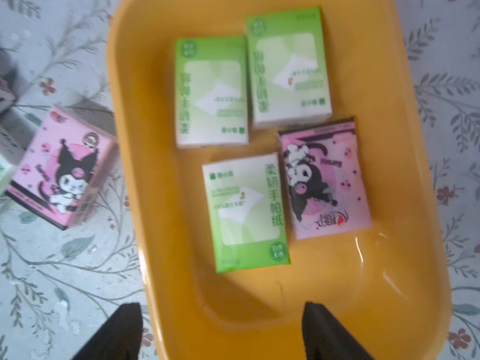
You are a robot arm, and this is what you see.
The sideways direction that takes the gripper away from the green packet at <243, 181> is left.
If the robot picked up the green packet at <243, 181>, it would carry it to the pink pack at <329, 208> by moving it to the right in the frame.
